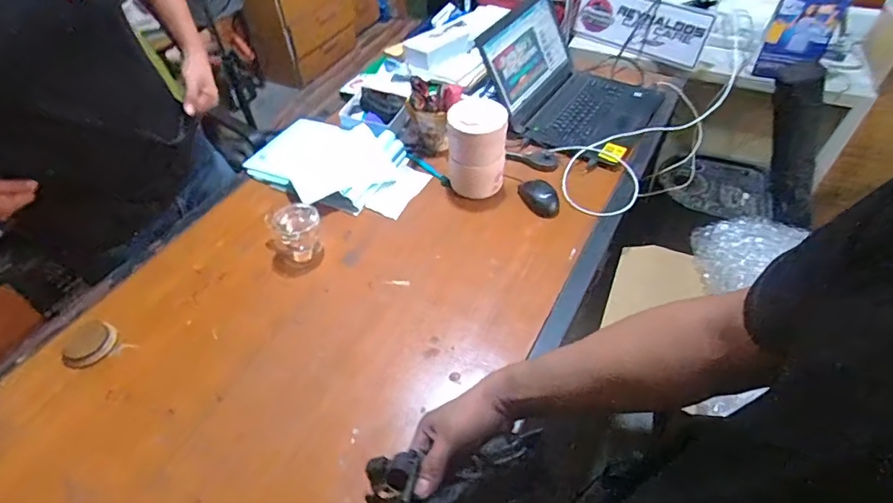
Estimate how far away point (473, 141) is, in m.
0.948
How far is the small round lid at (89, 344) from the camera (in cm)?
82.3
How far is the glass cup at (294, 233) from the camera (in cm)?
92.9
